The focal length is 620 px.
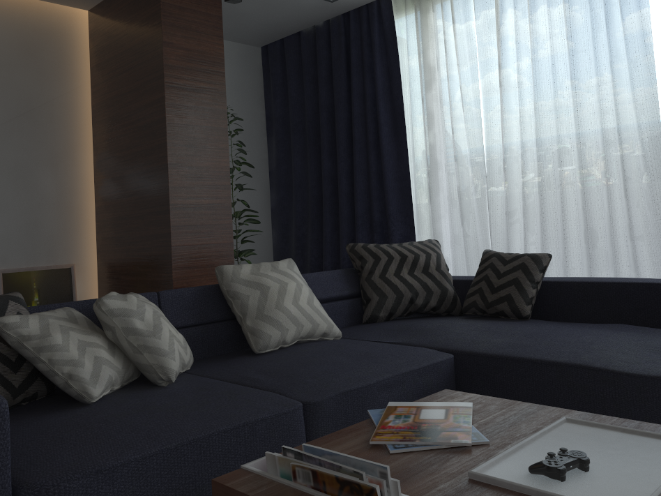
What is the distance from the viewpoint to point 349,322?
11.0 ft

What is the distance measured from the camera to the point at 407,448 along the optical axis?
1342 mm

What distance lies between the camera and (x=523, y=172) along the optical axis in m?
3.89

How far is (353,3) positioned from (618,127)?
2.21 m

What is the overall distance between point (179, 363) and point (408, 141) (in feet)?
9.30

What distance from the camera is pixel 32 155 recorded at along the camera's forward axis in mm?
4298

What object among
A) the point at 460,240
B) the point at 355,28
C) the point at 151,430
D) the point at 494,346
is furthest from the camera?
the point at 355,28

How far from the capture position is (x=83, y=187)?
455 cm

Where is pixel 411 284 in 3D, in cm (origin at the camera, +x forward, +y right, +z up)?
(337, 44, -20)

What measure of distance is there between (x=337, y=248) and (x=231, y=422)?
132 inches

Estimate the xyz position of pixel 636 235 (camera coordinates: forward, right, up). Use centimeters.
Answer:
(341, 170, 7)

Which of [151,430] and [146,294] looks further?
[146,294]

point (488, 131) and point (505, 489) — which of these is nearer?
point (505, 489)

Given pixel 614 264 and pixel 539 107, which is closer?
pixel 614 264

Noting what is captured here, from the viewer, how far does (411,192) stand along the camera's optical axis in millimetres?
4482

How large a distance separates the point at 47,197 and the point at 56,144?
0.39m

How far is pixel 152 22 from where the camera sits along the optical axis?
12.4 ft

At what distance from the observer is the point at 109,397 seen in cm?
205

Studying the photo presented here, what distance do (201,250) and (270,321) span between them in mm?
1364

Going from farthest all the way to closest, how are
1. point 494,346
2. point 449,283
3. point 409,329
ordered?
point 449,283 > point 409,329 > point 494,346

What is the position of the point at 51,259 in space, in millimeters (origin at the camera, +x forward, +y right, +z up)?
(4388, -1965, -80)

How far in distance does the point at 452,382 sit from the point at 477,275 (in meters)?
0.96

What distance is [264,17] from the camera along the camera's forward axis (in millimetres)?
4774
